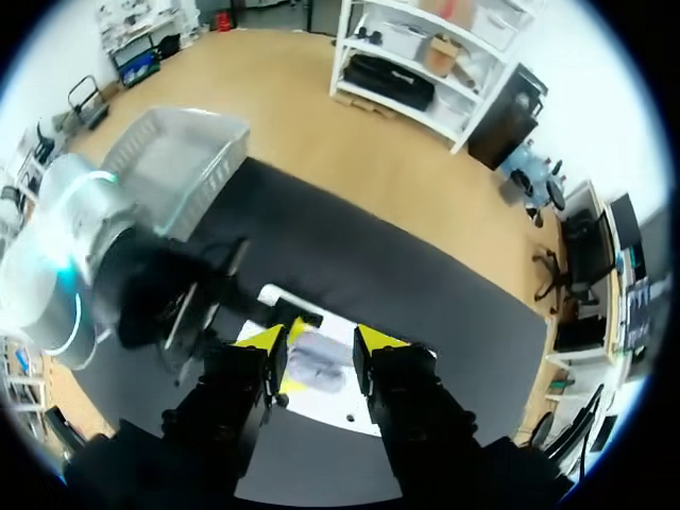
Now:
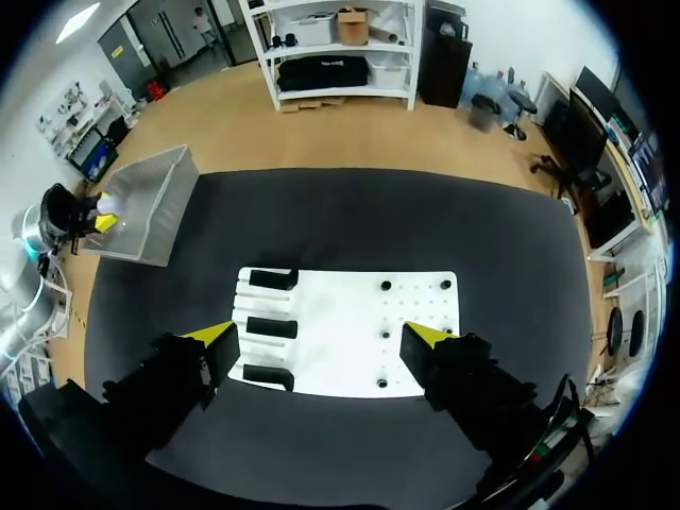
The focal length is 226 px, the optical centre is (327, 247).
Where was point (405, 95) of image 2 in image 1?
[454, 138]
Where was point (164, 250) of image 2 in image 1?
[187, 226]
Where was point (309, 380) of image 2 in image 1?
[300, 402]
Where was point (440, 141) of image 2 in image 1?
[465, 196]
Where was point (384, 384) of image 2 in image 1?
[352, 419]
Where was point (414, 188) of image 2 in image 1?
[439, 270]
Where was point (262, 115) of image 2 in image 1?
[314, 95]
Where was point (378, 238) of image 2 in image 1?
[394, 305]
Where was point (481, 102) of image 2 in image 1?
[519, 178]
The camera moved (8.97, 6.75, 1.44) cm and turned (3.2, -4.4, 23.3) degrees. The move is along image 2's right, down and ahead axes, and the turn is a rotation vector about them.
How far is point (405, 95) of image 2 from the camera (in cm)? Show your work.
Match in image 1: (454, 138)
Lens distortion: too large to triangulate
Depth by eye ~ 141.7 cm
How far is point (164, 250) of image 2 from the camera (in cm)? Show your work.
Match in image 1: (187, 226)
Lens distortion: too large to triangulate
Depth by eye ~ 32.1 cm
